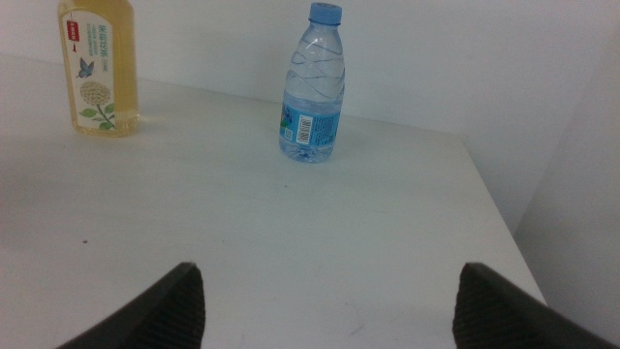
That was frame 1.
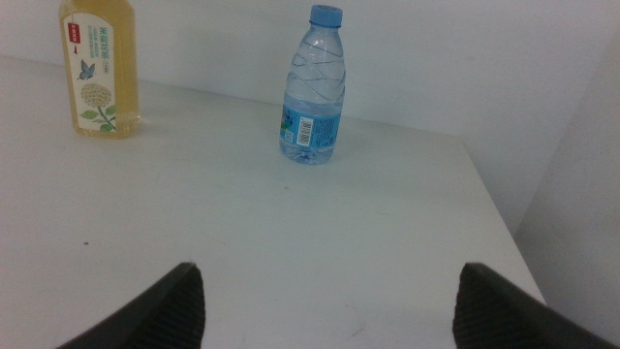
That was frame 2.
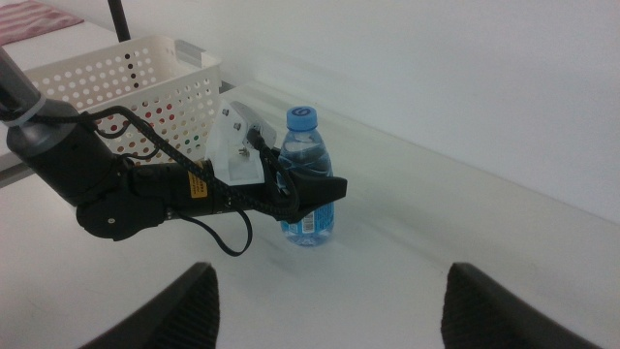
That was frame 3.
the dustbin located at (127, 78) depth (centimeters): 71.2
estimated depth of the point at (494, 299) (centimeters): 9.3
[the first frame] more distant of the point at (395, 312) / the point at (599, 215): point at (599, 215)
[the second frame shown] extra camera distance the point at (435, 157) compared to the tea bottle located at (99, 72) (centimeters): 14.9
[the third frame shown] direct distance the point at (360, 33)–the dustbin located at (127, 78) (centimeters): 38.0
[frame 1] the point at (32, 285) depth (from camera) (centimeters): 29.2
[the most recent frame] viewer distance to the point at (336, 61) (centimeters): 72.7
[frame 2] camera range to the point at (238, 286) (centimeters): 32.2
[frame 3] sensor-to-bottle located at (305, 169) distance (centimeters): 43.8
